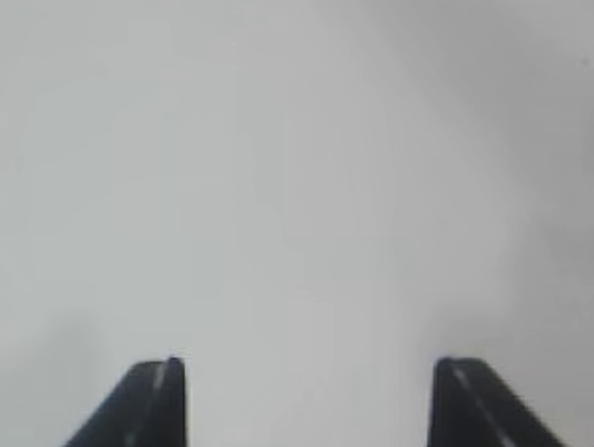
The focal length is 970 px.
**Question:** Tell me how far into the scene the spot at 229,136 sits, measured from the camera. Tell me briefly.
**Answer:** The spot at 229,136 is at a depth of 43.0 cm.

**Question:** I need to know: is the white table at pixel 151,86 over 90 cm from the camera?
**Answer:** Nope.

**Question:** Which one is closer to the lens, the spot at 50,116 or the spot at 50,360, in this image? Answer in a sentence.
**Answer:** Of the spot at 50,360 and the spot at 50,116, the one nearer the lens is the spot at 50,360.

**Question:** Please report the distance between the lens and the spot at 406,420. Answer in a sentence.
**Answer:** The camera sees the spot at 406,420 at a depth of 35.1 cm.

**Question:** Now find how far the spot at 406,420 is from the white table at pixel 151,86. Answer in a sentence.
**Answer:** The estimated distance from the spot at 406,420 to the white table at pixel 151,86 is 19.7 cm.

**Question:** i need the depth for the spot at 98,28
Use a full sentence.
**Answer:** The camera's distance to the spot at 98,28 comes out to 47.4 cm.

